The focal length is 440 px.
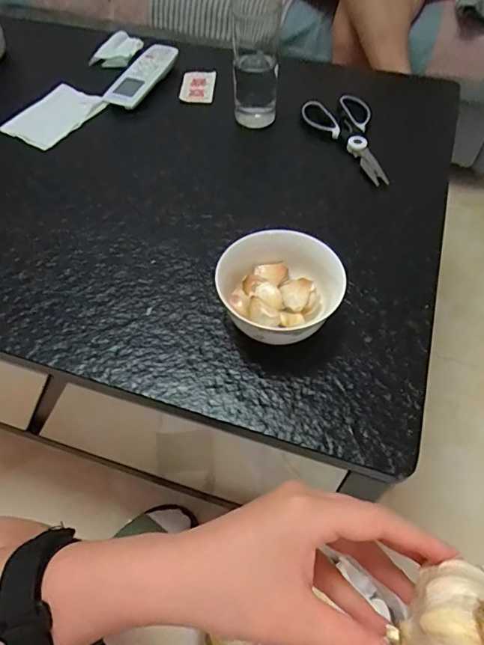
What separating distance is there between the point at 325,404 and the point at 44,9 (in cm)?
136.6

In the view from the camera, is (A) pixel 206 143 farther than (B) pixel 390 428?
Yes

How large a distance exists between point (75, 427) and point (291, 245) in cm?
53.7

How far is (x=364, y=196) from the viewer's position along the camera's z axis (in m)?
0.542

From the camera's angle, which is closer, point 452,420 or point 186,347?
point 186,347

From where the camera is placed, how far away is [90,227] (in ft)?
1.685

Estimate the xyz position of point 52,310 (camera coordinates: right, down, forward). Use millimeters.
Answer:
(-191, -12, 445)

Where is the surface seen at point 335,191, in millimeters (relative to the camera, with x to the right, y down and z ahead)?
(116, -163, 549)

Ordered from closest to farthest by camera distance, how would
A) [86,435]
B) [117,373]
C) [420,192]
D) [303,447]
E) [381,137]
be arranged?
[303,447] < [117,373] < [420,192] < [381,137] < [86,435]

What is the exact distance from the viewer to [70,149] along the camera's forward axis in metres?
0.619

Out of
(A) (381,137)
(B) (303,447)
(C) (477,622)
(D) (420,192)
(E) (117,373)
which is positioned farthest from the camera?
(A) (381,137)

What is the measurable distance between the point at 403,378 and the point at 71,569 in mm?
294

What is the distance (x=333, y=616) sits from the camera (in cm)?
19.7

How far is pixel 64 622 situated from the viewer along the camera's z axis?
0.709ft

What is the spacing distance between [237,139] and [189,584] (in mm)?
576

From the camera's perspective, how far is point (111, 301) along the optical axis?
1.482 feet

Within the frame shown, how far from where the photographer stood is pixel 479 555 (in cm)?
73.2

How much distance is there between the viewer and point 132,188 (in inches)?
22.18

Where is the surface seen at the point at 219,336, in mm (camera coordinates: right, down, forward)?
(-22, 13, 423)

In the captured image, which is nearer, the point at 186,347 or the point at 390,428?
the point at 390,428

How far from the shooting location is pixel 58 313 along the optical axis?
0.441 meters

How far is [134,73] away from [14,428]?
58.3cm

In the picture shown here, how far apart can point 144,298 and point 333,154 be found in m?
0.330
